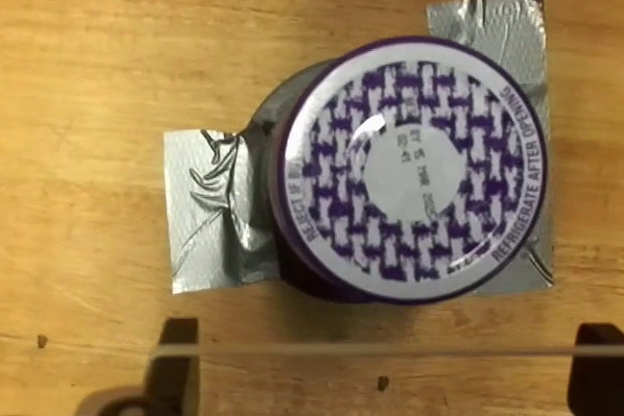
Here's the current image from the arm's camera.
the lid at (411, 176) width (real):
6cm
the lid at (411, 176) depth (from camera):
17cm
